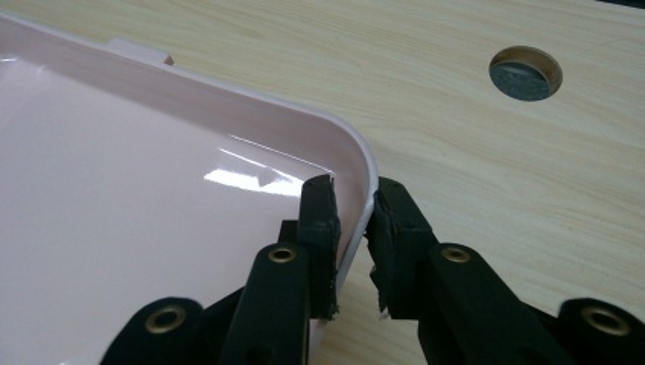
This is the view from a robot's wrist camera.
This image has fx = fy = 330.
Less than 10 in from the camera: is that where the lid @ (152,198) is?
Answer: Yes.
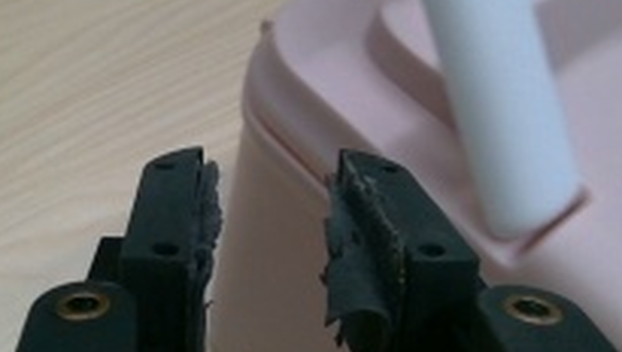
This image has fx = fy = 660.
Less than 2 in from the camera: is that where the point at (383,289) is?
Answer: No.
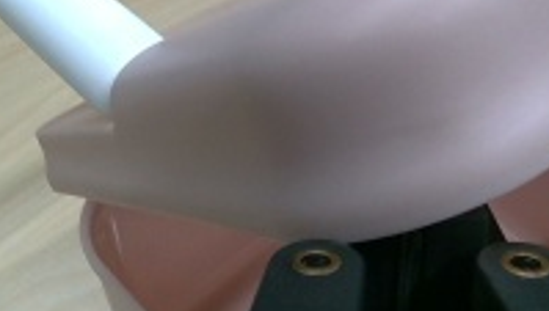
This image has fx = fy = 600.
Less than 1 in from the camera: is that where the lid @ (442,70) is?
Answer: No.
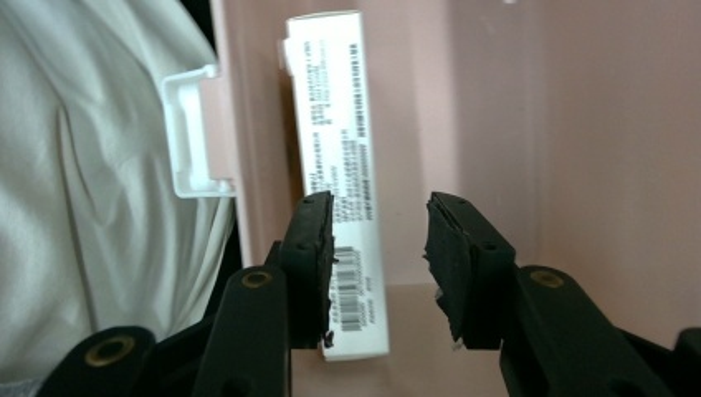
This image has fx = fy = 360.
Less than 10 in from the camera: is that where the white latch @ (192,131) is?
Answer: Yes.
